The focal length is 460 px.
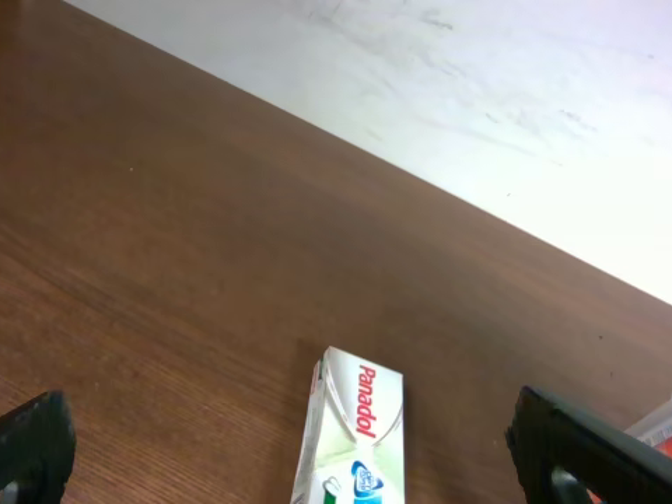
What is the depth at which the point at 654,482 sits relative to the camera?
63 mm

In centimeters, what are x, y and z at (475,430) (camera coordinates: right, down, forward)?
(9.4, 12.2, 31.8)

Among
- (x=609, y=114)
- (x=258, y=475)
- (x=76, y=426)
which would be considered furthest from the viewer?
(x=609, y=114)

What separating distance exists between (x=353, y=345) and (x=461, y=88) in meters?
0.363

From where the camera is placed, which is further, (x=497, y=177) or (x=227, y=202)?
(x=497, y=177)

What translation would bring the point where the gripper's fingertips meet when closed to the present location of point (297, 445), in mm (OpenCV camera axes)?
(-13, 75, 158)

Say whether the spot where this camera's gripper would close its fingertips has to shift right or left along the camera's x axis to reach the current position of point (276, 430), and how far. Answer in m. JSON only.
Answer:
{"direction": "left", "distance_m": 0.025}

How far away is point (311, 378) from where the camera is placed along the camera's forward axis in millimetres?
292

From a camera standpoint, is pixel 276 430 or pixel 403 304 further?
pixel 403 304

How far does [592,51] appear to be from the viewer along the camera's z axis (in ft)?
1.643

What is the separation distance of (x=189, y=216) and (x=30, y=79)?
23.5 cm

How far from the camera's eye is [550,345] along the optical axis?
0.438 meters

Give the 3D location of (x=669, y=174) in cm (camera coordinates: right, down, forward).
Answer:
(37.8, -8.8, 54.7)

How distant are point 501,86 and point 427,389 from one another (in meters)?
0.376

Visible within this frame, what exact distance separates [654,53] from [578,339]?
0.303 m

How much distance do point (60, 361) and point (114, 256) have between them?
8.8cm

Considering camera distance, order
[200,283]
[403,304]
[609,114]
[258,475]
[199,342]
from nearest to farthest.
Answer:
[258,475] < [199,342] < [200,283] < [403,304] < [609,114]

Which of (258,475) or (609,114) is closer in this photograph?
(258,475)

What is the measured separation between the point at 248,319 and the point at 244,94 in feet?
1.271

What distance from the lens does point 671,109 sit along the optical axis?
51.3 centimetres

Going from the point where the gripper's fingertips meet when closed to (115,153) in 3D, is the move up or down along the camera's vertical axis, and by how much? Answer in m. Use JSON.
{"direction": "up", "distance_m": 0.121}

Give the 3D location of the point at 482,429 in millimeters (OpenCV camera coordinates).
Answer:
(100, 123, 322)

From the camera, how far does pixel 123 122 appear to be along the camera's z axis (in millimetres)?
426

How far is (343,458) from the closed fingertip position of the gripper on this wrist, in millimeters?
150

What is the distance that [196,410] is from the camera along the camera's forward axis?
0.243m

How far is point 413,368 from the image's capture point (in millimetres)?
339

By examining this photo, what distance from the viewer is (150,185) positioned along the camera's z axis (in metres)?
0.372
